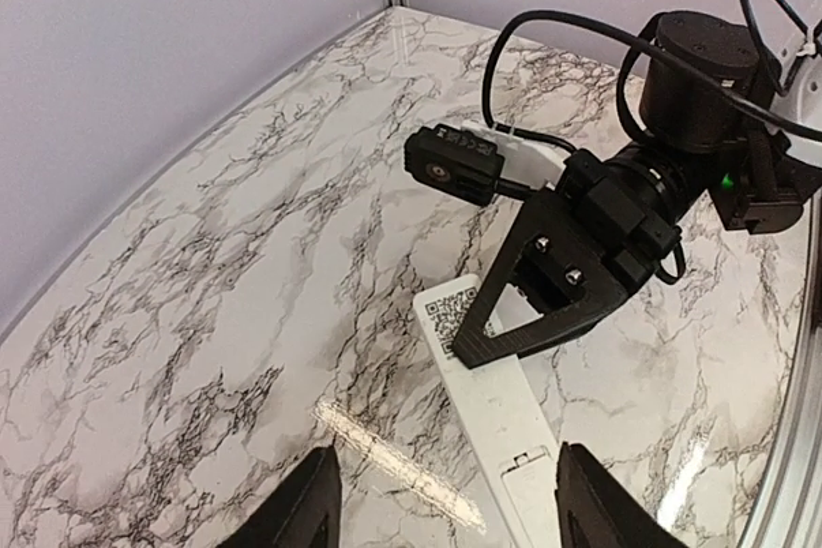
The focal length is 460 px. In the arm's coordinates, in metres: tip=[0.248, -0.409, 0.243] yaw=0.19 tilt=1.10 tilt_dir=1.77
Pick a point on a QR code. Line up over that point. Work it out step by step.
QR code: pixel (449, 310)
Going straight down, the gripper lands at: (460, 522)
Gap right in the image ≈ -0.001 m
Gap up in the image ≈ 0.087 m
Image right, in the arm's axes = (cos(yaw), sin(yaw)) = (cos(0.19), sin(0.19)) = (0.982, 0.189)
Image up, in the arm's axes = (-sin(yaw), cos(yaw)) = (-0.189, 0.982)
Move = gap right · image right + gap up · image up = -0.001 · (0.982, 0.189) + 0.087 · (-0.189, 0.982) = (-0.017, 0.085) m
Goal = tip + move = (0.248, -0.409) + (-0.017, 0.085) = (0.231, -0.324) m
Length of the move = √((-0.017)² + 0.085²) = 0.087 m
Lined up before moving (within 0.02 m)? 0.087 ≥ 0.02, so no
